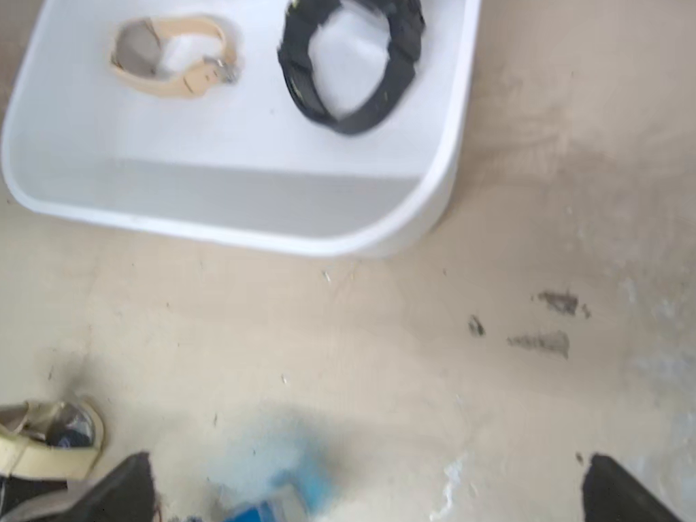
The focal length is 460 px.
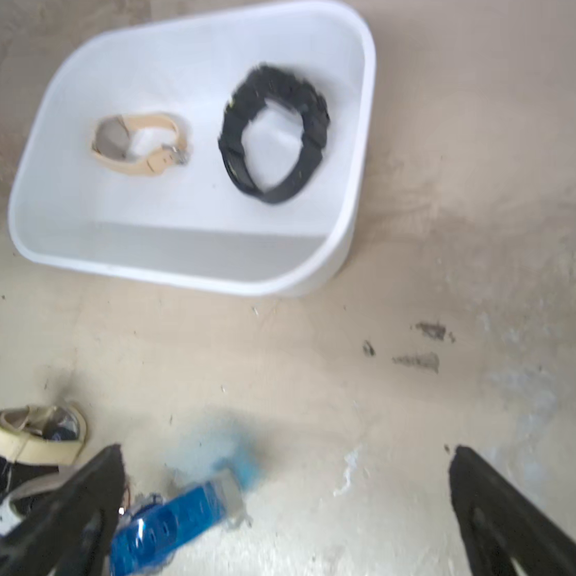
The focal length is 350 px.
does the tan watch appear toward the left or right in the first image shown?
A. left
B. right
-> A
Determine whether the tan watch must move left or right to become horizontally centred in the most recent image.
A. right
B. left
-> A
